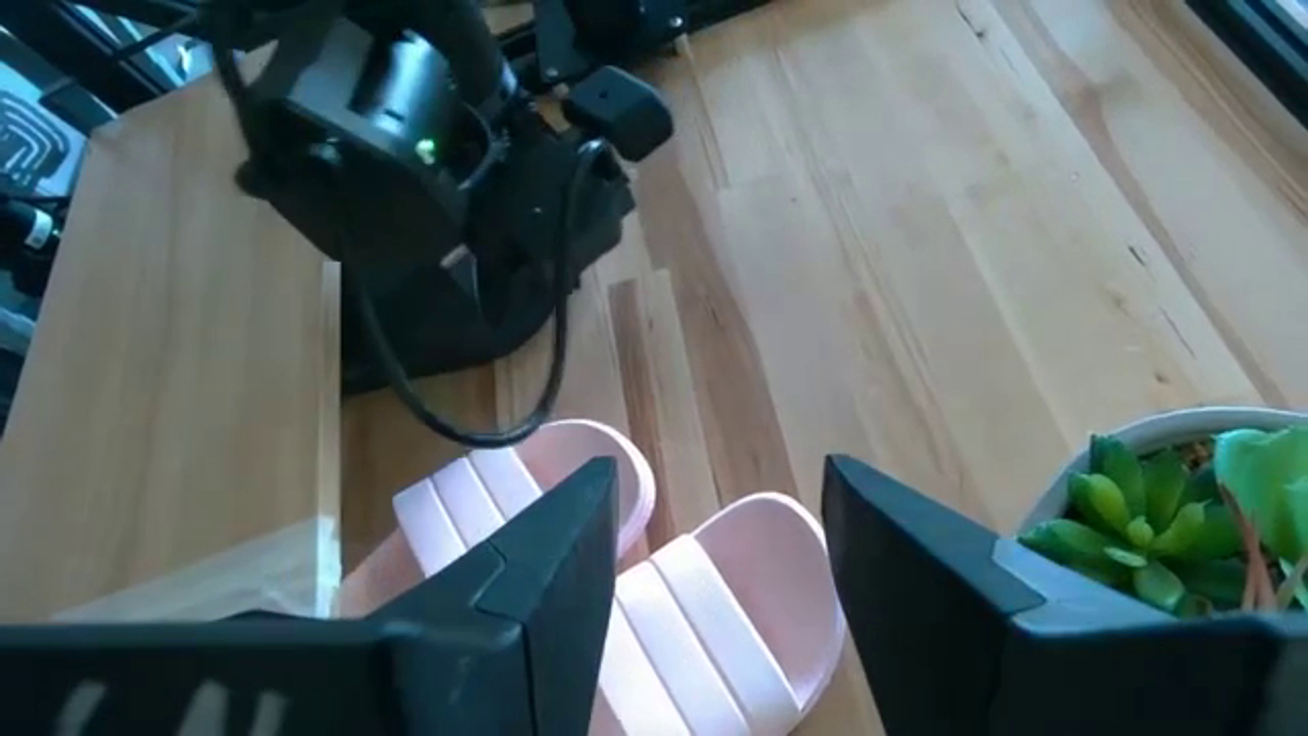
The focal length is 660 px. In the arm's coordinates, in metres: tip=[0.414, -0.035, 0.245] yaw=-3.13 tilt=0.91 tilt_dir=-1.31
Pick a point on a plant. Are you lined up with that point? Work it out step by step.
Plant: pixel (1165, 501)
Spot straight below the gripper: (848, 652)
Offset right in the picture ≈ 0.104 m
Offset up in the picture ≈ 0.024 m
Picture right, in the arm's axes = (cos(yaw), sin(yaw)) = (cos(-3.13), sin(-3.13)) = (-1.000, -0.012)
Picture up, in the arm's axes = (-sin(yaw), cos(yaw)) = (0.012, -1.000)
Move = offset right × picture right + offset up × picture up = 0.104 × (-1.000, -0.012) + 0.024 × (0.012, -1.000) = (-0.104, -0.025) m
Goal = tip + move = (0.414, -0.035) + (-0.104, -0.025) = (0.310, -0.060) m
Distance to move = √((-0.104)² + (-0.025)²) = 0.107 m
Lined up (within 0.02 m)? 0.107 ≥ 0.02, so no
